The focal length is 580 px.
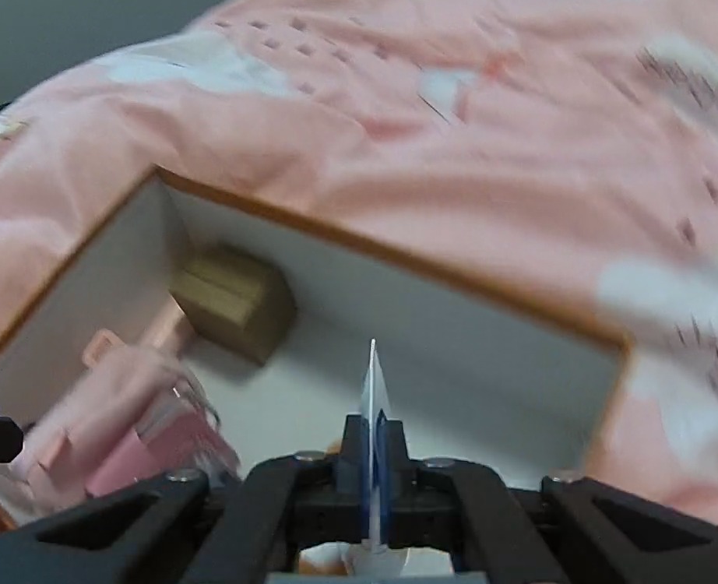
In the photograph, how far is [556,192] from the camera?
0.392m

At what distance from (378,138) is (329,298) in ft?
0.602

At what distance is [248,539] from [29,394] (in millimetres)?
313

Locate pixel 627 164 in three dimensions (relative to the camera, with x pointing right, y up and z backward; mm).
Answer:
(233, 111, -463)

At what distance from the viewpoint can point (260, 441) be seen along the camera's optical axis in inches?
14.07

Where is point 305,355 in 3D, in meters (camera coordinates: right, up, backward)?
(-0.036, -0.042, -0.391)

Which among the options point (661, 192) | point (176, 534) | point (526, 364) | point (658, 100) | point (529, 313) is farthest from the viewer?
point (658, 100)

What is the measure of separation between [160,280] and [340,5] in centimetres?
45.8

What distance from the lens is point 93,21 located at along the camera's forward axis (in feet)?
4.173

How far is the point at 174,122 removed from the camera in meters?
0.428

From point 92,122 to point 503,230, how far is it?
318 millimetres

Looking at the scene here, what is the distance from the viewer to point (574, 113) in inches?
20.00

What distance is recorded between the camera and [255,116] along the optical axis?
0.453 m

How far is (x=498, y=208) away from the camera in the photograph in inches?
15.75

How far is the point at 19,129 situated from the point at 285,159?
0.226m

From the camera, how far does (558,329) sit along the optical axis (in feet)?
0.853

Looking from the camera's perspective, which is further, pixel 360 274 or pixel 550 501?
pixel 360 274

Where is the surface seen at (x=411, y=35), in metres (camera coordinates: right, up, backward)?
(0.056, 0.282, -0.598)

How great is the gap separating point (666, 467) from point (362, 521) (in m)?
0.286

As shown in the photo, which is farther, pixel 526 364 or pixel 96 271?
pixel 96 271

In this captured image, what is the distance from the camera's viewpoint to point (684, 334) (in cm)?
34.1

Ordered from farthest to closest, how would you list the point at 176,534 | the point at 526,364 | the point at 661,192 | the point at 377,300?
the point at 661,192, the point at 377,300, the point at 526,364, the point at 176,534

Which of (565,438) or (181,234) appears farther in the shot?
(181,234)
